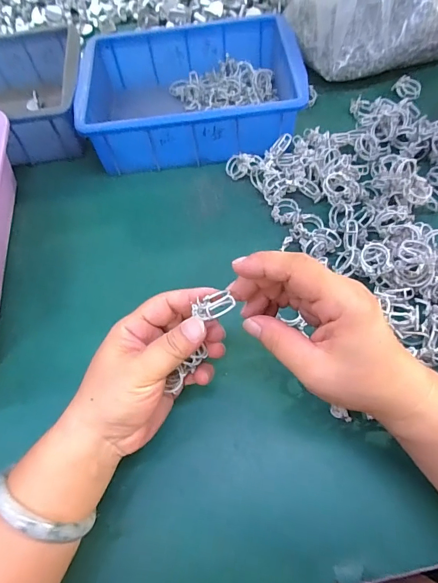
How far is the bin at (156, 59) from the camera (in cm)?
44.0
